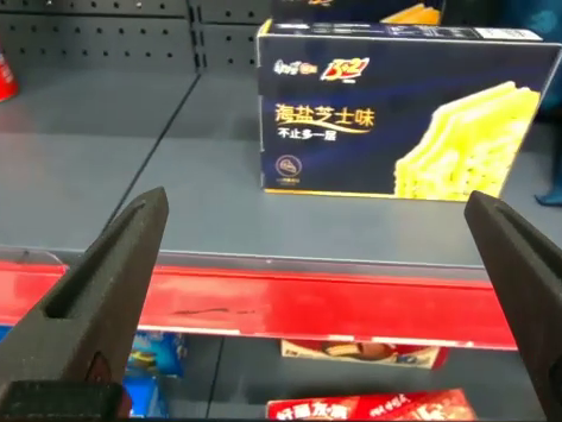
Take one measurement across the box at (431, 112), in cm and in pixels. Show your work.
Actual span ≈ 16.2 cm
Edges: (260, 106), (532, 117)
Span in the image = sqrt((532 - 260)^2 + (117 - 106)^2) = 272 px
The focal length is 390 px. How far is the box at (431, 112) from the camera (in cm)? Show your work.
Distance from the camera = focal length * actual span / span in the image = 390 * 16.2 / 272 = 23.2 cm
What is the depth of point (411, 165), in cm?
25.5
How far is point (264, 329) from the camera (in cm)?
24.5
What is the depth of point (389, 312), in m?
0.23
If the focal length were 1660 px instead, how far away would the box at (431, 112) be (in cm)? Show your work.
Distance from the camera = focal length * actual span / span in the image = 1660 * 16.2 / 272 = 98.9 cm
